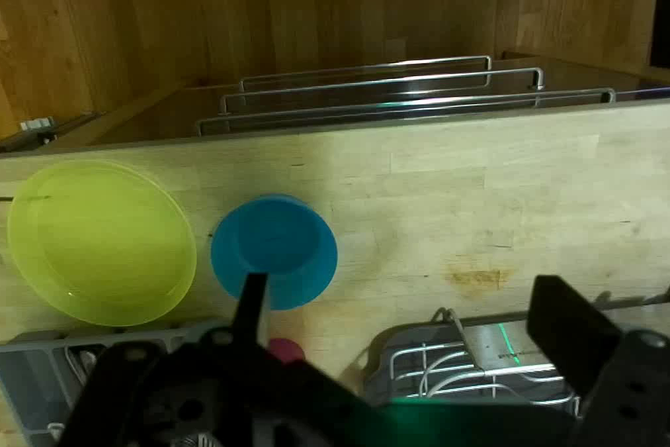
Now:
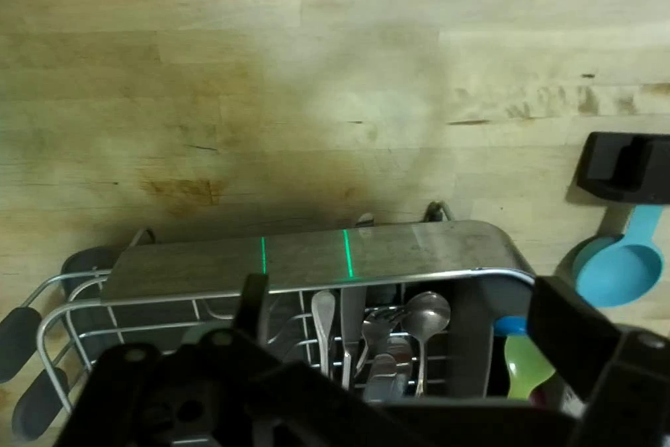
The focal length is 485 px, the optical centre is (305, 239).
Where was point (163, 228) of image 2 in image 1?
[457, 309]
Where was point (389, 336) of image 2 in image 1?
hidden
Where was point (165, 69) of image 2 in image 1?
[485, 192]
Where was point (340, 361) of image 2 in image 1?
hidden
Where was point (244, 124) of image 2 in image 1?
[537, 227]
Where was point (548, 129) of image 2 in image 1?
out of view
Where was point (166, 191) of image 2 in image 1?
[464, 280]
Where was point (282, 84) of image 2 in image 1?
[573, 198]
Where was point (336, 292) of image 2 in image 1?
hidden
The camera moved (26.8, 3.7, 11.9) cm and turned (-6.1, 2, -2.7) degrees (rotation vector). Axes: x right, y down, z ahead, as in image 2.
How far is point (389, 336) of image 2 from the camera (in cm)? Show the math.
Match in image 1: hidden, so can't triangulate
Estimated depth: about 42.5 cm
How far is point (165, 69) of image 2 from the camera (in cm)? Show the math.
Match in image 1: (485, 192)
Lens distortion: small
With the camera's turn undone = (485, 192) rotated by (6.1, -2, 2.7) degrees = (472, 148)
Parallax in x = 472 - 165 = 307 px
Pixels from centre = 472 - 305 = 167 px
Depth = (focal length * move right - pixels from centre * move ahead) / parallax = (485 * 26.8 - 167 * 11.9) / 307 = (12998 - 1987.3) / 307 = 11010.7 / 307 = 35.9 cm
